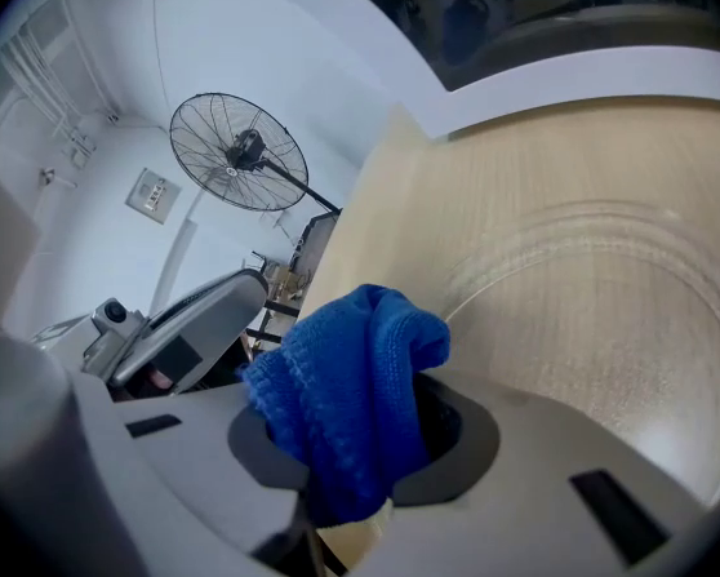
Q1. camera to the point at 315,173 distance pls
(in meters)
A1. It's 1.47 m away.

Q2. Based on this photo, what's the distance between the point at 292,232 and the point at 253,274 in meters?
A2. roughly 2.64 m

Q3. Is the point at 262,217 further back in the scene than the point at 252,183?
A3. Yes.

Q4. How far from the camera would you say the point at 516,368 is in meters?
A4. It's roughly 0.08 m from the lens.

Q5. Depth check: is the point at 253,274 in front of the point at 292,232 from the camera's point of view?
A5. Yes.

